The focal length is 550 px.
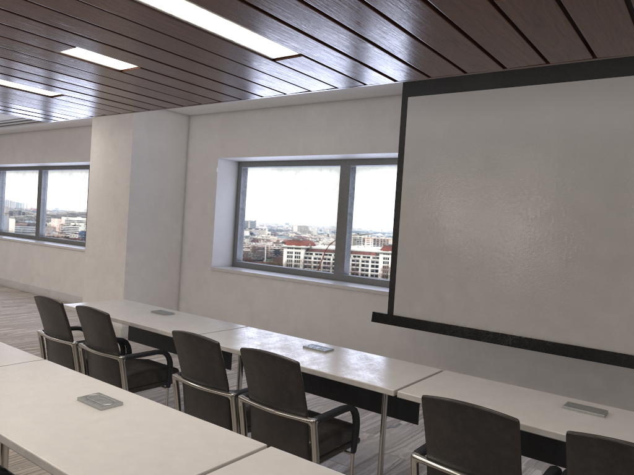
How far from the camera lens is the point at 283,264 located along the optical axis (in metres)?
6.99

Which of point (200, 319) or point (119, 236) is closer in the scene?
point (200, 319)

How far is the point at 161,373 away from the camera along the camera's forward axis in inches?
150

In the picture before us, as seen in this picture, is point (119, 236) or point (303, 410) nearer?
point (303, 410)

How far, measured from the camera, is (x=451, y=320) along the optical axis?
454cm

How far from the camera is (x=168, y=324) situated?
3902 mm

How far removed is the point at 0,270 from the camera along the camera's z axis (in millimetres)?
10643

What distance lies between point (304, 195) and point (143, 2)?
14.7 ft

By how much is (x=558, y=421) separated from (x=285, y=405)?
1.23m

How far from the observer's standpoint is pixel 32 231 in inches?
425

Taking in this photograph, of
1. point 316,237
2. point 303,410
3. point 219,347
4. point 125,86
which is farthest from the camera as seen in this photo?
point 316,237

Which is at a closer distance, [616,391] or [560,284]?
[560,284]

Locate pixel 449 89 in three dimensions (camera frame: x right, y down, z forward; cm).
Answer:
(111, -124, 459)

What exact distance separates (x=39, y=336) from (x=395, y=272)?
289cm

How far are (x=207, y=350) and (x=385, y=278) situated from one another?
3.49 meters

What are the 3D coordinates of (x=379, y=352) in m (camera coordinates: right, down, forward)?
(0.65, 1.18, 5.65)

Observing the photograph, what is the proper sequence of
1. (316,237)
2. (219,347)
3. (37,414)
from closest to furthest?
(37,414) → (219,347) → (316,237)

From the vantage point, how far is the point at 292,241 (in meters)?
6.91

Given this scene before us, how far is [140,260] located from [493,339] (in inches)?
179

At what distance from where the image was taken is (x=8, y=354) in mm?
2845

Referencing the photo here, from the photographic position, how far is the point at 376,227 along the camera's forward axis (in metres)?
6.20

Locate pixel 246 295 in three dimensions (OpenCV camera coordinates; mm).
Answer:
(-868, 712, 6779)

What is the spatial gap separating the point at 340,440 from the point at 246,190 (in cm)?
494
